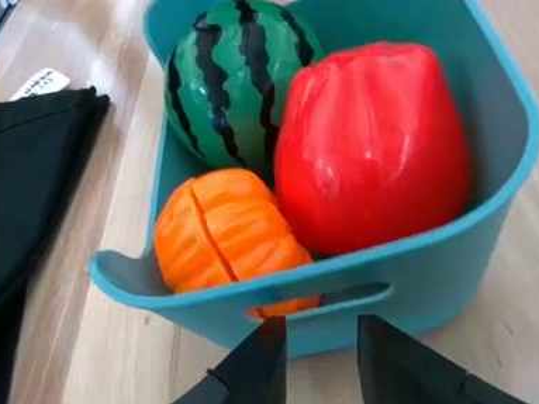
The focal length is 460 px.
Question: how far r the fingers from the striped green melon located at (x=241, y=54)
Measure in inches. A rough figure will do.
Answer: ~4 inches

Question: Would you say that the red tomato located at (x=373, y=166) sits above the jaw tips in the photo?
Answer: yes

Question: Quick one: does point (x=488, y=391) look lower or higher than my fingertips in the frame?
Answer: lower

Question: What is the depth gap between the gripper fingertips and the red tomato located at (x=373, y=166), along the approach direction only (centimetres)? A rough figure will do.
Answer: ~1 centimetre

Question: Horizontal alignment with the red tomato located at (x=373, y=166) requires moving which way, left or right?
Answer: right

